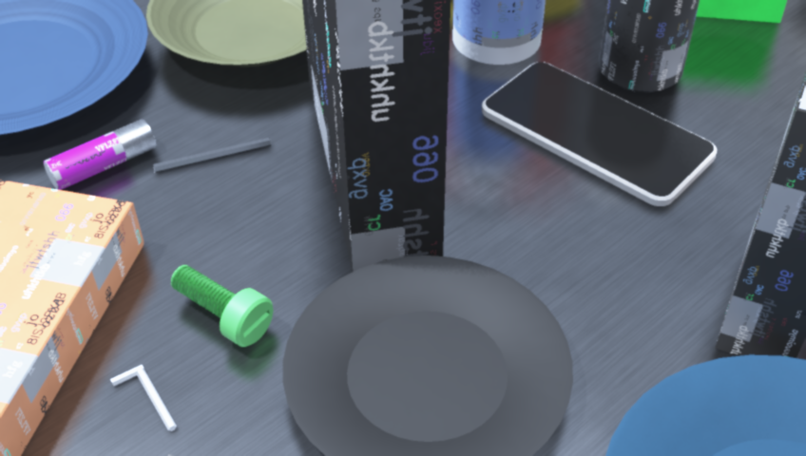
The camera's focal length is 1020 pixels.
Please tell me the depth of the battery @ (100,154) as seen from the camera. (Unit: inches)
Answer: 26.0
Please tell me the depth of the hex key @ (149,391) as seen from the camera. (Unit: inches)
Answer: 21.4
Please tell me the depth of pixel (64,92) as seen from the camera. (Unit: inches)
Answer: 28.7
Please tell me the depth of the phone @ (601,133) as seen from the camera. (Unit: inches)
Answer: 27.0
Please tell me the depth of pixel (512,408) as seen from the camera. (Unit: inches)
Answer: 20.9
